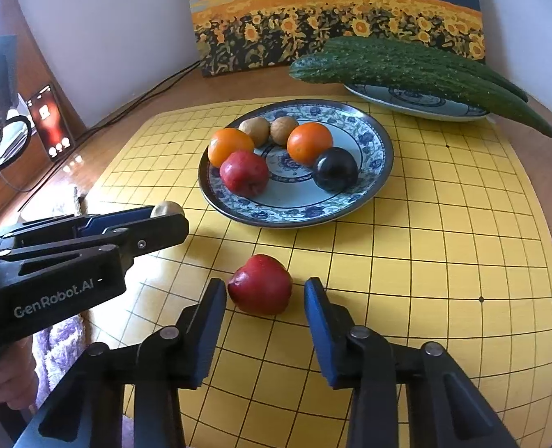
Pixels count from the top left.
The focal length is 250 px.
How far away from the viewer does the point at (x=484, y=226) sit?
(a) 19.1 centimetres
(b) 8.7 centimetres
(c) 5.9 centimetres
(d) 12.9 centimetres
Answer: d
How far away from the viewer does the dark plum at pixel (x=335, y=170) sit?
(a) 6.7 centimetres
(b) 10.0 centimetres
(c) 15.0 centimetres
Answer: c
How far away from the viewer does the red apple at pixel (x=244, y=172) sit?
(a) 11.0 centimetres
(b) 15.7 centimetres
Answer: b
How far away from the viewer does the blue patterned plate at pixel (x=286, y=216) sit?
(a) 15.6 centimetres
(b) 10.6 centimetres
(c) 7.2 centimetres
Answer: a
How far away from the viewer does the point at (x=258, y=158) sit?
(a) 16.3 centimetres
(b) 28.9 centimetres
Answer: a
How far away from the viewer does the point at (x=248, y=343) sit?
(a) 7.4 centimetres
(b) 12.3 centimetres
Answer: b
